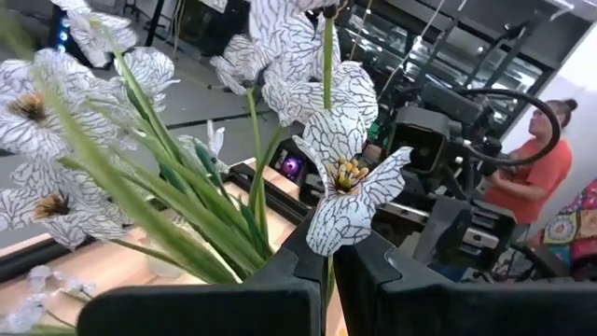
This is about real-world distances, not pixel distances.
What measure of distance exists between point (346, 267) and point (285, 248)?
0.060 ft

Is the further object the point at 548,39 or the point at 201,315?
the point at 548,39

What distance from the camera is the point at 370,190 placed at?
3.48 inches

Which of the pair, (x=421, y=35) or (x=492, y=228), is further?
(x=421, y=35)

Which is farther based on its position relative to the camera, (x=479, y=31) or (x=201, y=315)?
(x=479, y=31)

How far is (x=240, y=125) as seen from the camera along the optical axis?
11.029 ft

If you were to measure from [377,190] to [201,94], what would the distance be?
12.580 feet

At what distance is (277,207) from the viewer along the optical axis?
2.273 feet

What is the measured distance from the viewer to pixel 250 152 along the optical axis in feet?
9.483

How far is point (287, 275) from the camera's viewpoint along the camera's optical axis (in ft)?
0.202

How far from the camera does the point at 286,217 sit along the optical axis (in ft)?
2.249

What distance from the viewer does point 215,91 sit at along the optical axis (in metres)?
4.011

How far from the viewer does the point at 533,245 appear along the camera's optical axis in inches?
96.82

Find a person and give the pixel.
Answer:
(547, 168)

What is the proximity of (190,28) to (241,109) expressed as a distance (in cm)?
178.7

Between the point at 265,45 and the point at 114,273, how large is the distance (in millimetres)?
396

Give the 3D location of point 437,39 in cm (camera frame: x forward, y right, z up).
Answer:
(386.5, 174.5, 169.5)

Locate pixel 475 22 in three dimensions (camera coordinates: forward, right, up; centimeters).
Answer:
(390.6, 226.8, 193.7)

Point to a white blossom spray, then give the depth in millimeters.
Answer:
[338, 177], 95 millimeters
